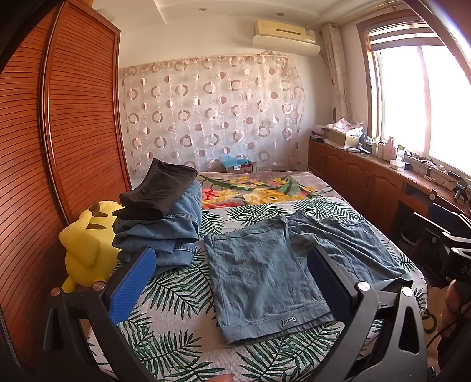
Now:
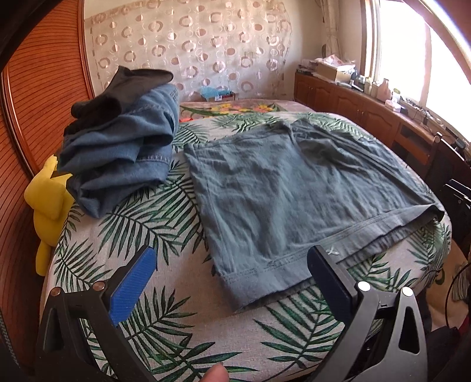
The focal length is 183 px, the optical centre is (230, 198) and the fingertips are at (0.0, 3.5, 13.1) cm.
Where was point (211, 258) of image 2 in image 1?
[216, 317]
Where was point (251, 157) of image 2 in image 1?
[251, 252]
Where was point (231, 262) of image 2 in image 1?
[227, 320]
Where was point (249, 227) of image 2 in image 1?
[241, 302]
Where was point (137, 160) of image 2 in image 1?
[173, 251]
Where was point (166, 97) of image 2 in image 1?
[193, 203]
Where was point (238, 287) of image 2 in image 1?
[229, 333]
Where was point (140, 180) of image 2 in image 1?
[174, 264]
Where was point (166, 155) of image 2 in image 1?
[191, 246]
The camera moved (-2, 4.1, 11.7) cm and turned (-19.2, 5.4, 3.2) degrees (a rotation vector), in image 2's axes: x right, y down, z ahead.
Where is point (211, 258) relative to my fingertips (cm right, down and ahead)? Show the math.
Same point in image 1: (216, 317)
Lens distortion: too large to triangulate
Depth ~ 14.2 cm
Right of the camera = (x - centre x) * depth / focal length = (211 - 230) * 14.2 / 183 = -1.5 cm
Down from the camera = (y - centre y) * depth / focal length = (258 - 198) * 14.2 / 183 = 4.7 cm
Offset = (right, down, depth) - fingertips = (-1.5, 4.7, 14.2) - (0.0, 3.5, 13.1) = (-1.5, 1.2, 1.1) cm
Is that point where the fingertips would close? maybe
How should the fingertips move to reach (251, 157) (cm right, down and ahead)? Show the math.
Same point in image 1: (251, 252)
Lens distortion: too large to triangulate
Depth ~ 25.9 cm
Right of the camera ~ 3.0 cm
Down from the camera ~ -6.0 cm
Offset = (right, down, depth) - fingertips = (3.0, -6.0, 25.9) - (0.0, 3.5, 13.1) = (3.0, -9.5, 12.8) cm
Is that point where the fingertips would close? no
